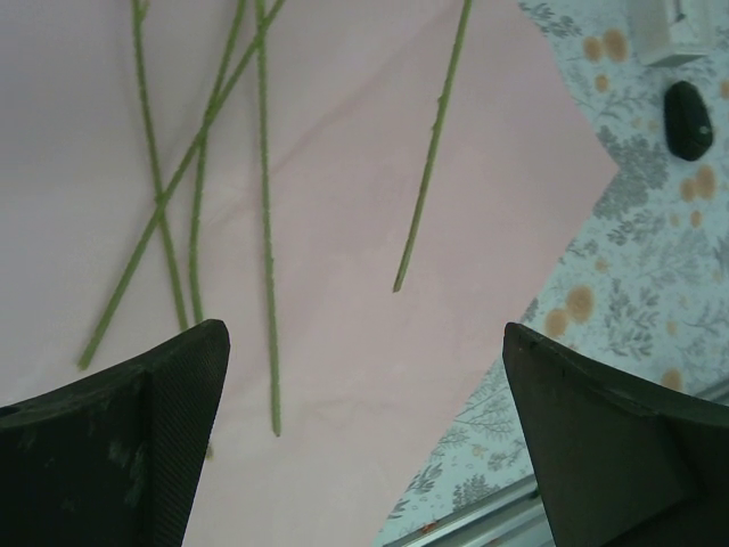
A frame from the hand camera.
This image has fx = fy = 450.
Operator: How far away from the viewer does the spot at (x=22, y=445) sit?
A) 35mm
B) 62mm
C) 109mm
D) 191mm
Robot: B)
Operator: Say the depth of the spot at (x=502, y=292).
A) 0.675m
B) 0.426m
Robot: B)
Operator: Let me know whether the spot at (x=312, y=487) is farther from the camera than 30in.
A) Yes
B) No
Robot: B)
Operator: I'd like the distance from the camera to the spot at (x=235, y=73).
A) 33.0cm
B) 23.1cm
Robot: A)
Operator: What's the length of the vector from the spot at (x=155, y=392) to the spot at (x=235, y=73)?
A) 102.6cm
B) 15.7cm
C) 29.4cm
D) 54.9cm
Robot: C)
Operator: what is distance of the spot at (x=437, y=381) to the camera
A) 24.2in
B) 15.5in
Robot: B)
